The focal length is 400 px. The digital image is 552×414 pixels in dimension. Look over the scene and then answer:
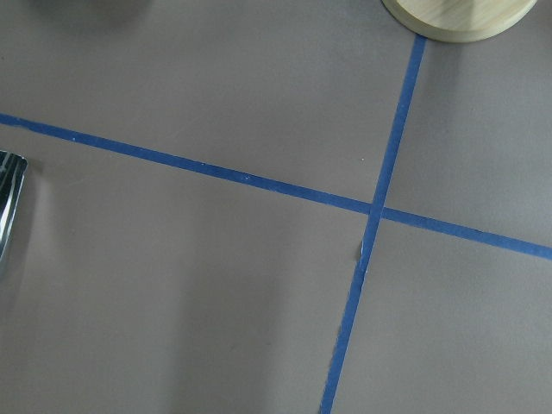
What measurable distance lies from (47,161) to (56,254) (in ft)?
0.288

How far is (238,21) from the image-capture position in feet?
1.192

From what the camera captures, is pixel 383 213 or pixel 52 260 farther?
pixel 52 260

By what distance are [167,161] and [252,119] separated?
0.087m

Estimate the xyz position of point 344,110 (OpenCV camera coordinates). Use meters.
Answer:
(0.060, -0.084, 0.353)

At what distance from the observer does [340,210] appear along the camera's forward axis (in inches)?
13.87

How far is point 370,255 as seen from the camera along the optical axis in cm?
34.9

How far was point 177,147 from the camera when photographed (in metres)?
0.367

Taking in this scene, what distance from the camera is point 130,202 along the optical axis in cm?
37.0

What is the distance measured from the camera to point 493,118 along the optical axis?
34.2 cm

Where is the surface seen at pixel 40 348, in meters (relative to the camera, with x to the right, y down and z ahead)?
(-0.224, 0.135, 0.375)

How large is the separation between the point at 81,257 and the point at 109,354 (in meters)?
0.094

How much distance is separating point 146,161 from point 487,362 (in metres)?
0.349

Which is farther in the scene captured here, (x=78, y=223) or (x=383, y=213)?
(x=78, y=223)

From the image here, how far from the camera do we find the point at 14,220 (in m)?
0.379

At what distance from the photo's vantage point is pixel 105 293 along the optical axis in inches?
14.58

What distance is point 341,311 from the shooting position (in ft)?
1.150

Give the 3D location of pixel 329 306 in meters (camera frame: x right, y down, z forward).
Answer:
(0.046, 0.089, 0.352)

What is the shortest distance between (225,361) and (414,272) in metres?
0.185

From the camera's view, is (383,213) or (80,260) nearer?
(383,213)

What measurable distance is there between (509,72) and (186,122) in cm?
28.6
